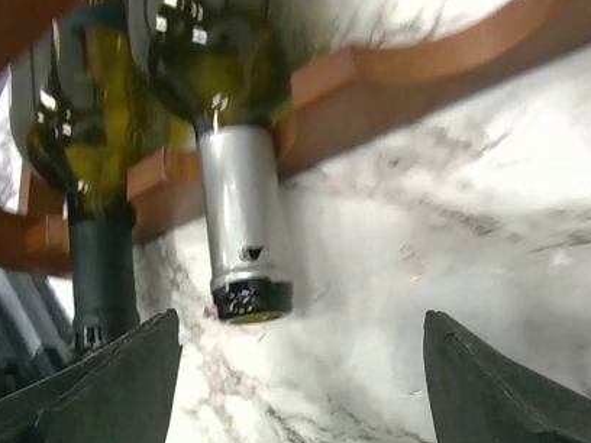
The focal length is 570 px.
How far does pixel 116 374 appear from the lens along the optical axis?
0.349 feet

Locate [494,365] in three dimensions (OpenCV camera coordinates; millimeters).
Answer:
(37, 27, 102)

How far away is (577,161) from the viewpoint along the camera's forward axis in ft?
0.55

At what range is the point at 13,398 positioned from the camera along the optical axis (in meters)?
0.09

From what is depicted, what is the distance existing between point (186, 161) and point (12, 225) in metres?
0.12

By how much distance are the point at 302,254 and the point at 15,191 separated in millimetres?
302

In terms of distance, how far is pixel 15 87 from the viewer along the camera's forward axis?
0.877 feet

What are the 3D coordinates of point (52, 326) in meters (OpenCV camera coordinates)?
(-0.152, 0.066, 0.358)

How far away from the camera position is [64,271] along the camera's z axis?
308 millimetres

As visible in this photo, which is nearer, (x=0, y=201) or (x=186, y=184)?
(x=186, y=184)

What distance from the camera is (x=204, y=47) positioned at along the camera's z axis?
20.7 centimetres

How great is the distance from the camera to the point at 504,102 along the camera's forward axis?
0.19 m

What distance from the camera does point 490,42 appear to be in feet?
0.57

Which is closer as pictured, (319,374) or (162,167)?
(319,374)

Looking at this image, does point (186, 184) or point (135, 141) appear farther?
point (135, 141)

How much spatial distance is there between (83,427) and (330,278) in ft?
0.45

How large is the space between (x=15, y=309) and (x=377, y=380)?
295mm
